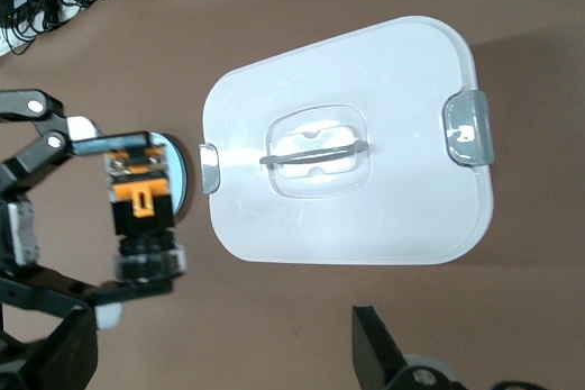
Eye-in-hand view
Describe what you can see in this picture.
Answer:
A white lidded container with grey clips sits on a brown surface, with a black robotic arm with orange parts on the left and another black mechanical part at the bottom.
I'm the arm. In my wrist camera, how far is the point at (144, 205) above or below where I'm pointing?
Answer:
Up by 30 millimeters.
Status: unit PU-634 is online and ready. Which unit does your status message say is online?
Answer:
The unit online is PU-634.
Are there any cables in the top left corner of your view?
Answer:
Yes, black ones.
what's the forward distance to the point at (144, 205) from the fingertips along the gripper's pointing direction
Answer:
Approx. 54 millimeters.
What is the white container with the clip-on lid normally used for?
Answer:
Storing things.
